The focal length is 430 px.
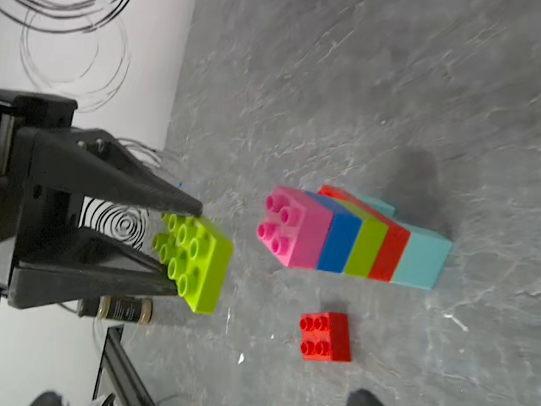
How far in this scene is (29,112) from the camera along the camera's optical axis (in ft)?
0.604

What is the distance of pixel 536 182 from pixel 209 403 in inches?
14.81

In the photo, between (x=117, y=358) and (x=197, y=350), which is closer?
(x=197, y=350)

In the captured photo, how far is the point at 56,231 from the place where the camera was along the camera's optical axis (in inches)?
8.41

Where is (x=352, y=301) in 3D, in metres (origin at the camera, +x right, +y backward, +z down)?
(0.058, -0.347, 0.068)

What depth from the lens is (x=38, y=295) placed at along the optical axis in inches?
7.27

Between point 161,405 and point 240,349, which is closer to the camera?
point 240,349

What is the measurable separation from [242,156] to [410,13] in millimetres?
240

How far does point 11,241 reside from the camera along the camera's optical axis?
177mm

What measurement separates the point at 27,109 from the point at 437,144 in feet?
0.840

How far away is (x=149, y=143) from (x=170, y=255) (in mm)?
635

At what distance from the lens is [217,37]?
0.641 meters

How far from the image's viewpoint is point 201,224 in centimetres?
19.6

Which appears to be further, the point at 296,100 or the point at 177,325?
the point at 177,325

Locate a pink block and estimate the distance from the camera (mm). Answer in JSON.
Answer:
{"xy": [291, 227], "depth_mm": 232}

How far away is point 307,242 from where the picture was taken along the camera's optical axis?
23.1 cm

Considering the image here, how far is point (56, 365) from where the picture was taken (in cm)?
76.6

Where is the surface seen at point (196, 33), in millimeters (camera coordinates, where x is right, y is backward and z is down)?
(-131, -715, -274)
